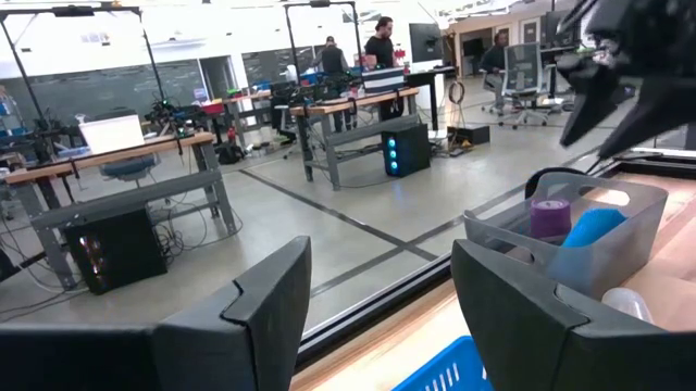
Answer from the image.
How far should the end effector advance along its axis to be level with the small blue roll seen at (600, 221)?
9.1 in
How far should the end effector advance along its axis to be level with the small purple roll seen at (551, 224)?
11.9 in
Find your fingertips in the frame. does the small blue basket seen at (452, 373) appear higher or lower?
lower
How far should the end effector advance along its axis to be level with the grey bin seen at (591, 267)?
6.8 in
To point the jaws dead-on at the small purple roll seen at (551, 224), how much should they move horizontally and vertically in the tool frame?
9.4 in to the right, 4.8 in down
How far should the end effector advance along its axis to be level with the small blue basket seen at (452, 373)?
3.5 in
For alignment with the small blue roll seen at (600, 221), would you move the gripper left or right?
right
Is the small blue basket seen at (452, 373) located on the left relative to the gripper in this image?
nope
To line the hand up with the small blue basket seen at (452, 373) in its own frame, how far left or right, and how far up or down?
2.4 in to the right, 5.5 in down
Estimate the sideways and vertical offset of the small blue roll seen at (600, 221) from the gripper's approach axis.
9.6 in to the right, 3.4 in down
